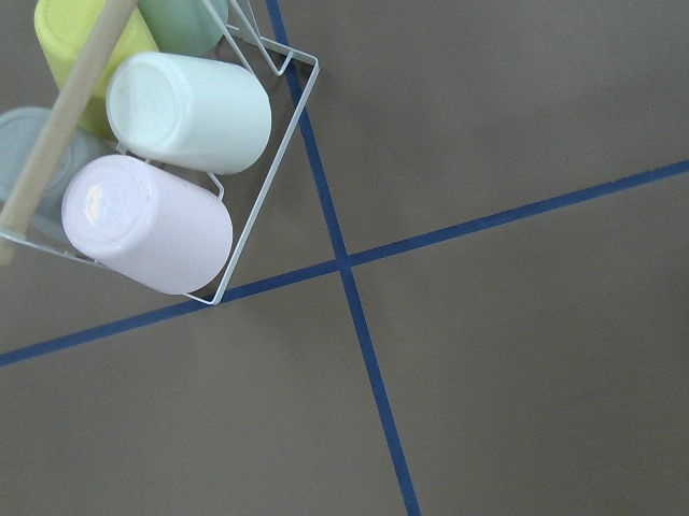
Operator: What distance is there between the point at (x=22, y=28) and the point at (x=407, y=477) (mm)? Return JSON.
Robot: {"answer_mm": 533}
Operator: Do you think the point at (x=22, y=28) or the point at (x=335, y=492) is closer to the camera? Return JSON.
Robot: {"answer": "point at (x=335, y=492)"}
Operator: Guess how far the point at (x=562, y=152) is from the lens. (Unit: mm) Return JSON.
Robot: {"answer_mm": 425}
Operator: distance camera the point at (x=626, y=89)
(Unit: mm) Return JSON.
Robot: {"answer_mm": 429}
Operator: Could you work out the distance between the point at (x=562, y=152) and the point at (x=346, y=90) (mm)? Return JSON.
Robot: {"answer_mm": 193}
